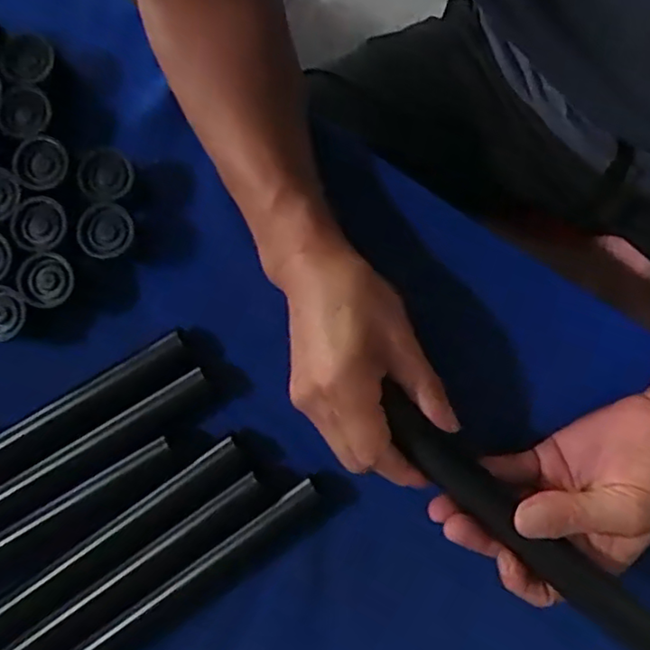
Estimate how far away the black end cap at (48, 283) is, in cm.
38.1
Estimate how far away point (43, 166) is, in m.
0.380
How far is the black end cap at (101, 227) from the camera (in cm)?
39.1
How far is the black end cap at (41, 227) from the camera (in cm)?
38.5
